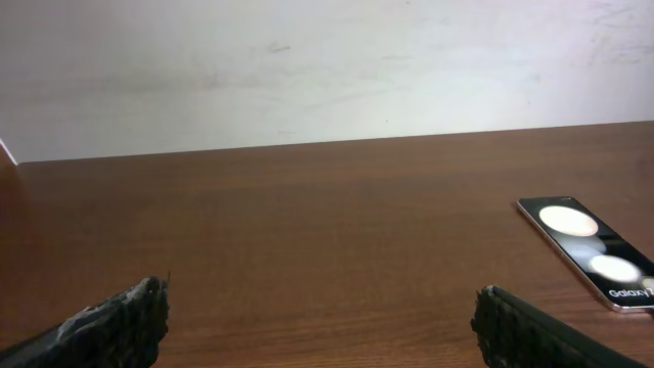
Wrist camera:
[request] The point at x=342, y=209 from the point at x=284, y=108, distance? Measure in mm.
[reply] 249 millimeters
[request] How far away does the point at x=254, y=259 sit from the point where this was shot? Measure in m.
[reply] 0.362 meters
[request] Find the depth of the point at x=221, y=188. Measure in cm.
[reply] 50.1 centimeters
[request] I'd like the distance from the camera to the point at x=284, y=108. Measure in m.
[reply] 0.593 meters
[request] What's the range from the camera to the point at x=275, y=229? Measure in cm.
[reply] 40.6 centimeters
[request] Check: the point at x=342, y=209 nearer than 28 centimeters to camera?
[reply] nope
